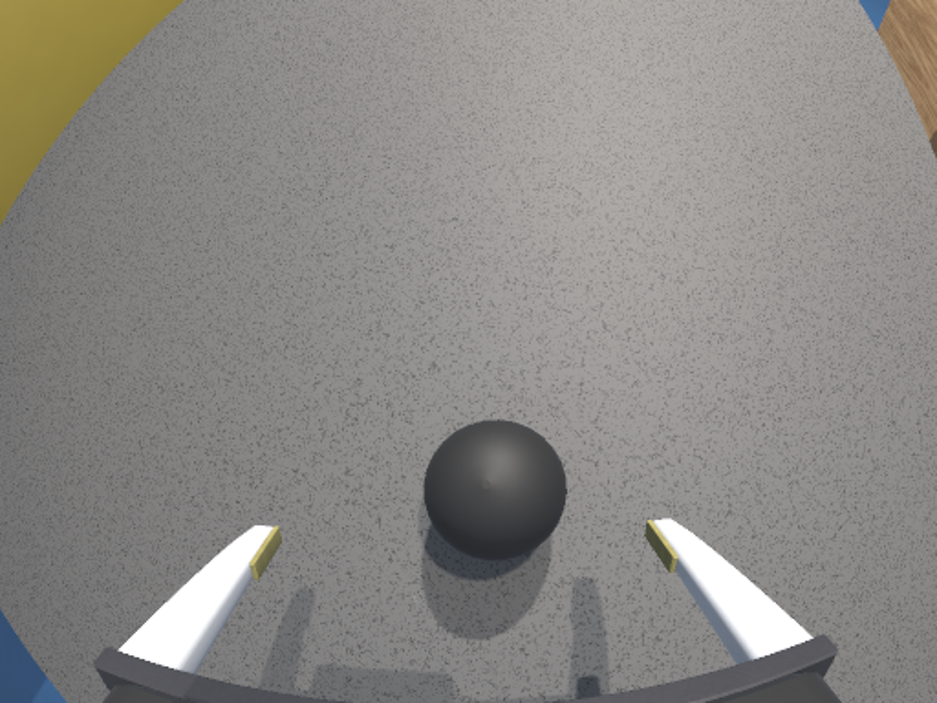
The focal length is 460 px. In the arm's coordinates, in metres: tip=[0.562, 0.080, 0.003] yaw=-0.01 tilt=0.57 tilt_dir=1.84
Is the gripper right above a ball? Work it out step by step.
Ball: pixel (495, 489)
Going straight down, the gripper lands at: (478, 537)
Error right in the image ≈ 0.007 m
Error up in the image ≈ 0.016 m
Image right, in the arm's axes = (cos(yaw), sin(yaw)) = (cos(-0.01), sin(-0.01)) = (1.000, -0.010)
Image up, in the arm's axes = (-sin(yaw), cos(yaw)) = (0.010, 1.000)
Move = error right × image right + error up × image up = 0.007 × (1.000, -0.010) + 0.016 × (0.010, 1.000) = (0.007, 0.016) m
Target = tip + move = (0.562, 0.080) + (0.007, 0.016) = (0.569, 0.096) m
Length of the move = √(0.007² + 0.016²) = 0.017 m
Lined up (within 0.02 m)? 0.017 < 0.02, so yes
